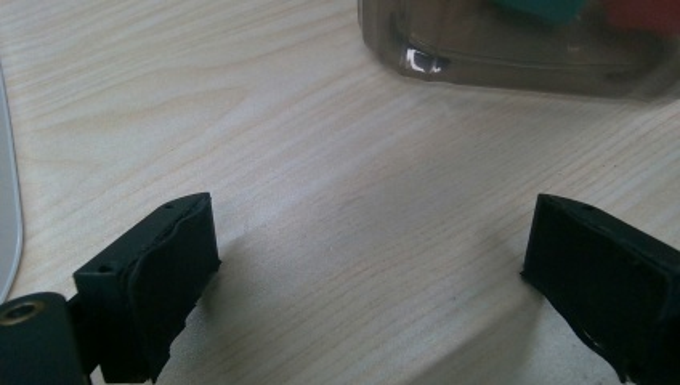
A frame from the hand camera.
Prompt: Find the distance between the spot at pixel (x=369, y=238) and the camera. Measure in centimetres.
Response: ~10.7 cm

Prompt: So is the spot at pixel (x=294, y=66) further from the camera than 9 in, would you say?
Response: no

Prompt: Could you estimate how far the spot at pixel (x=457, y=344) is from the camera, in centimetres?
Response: ~9.4 cm

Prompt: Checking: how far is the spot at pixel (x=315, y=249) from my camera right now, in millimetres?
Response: ~106 mm

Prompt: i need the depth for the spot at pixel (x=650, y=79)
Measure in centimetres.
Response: ~13.1 cm

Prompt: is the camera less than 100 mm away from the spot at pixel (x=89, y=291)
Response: yes

